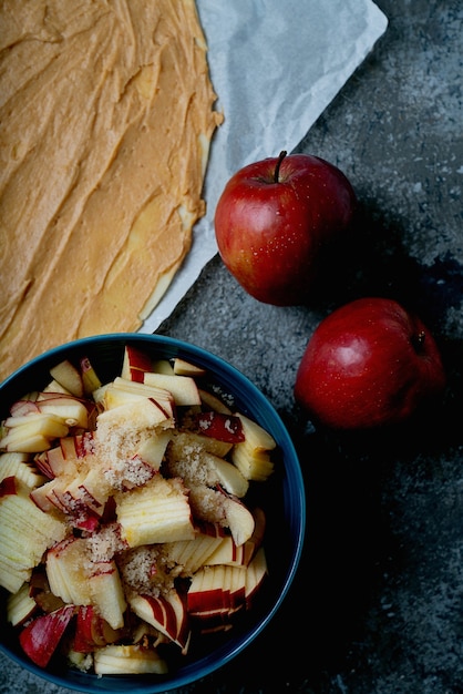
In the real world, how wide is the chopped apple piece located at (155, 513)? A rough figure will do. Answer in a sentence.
Edge to edge, the chopped apple piece located at (155, 513) spans 0.04 m.
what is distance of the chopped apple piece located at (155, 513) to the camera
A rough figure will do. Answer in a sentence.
The chopped apple piece located at (155, 513) has a depth from the camera of 0.61 m.
